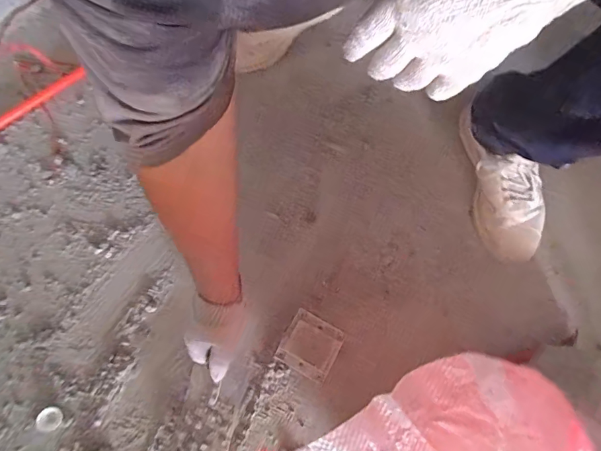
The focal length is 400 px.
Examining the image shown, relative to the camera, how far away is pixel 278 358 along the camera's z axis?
593mm

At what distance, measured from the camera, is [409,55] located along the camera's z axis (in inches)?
11.34

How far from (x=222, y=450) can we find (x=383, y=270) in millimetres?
348

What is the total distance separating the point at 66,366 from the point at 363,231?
0.503m

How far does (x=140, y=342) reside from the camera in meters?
0.600

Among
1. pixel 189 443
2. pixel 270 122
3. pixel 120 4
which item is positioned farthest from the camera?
pixel 270 122

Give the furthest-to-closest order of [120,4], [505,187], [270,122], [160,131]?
1. [270,122]
2. [505,187]
3. [160,131]
4. [120,4]

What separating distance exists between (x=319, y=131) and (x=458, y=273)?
0.334m

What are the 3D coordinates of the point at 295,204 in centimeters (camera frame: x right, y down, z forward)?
(-0.9, -3.5, 66.5)

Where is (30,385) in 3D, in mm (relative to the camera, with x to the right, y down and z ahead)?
(-400, 236, 587)

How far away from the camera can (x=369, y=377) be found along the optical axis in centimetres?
58.7

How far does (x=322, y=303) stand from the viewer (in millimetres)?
621

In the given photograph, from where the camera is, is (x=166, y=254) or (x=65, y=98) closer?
(x=166, y=254)

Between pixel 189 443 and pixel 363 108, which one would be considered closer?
pixel 189 443

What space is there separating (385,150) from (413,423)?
21.52 inches

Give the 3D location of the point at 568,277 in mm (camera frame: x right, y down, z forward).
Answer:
(432, 84, 641)

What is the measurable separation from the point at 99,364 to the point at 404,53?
1.926 feet

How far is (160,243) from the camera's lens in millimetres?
638

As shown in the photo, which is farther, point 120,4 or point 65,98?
point 65,98

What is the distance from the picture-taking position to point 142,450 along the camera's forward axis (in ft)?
1.844

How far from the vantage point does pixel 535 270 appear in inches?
25.46

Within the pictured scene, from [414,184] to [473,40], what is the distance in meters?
0.458

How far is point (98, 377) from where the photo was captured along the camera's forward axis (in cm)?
58.6
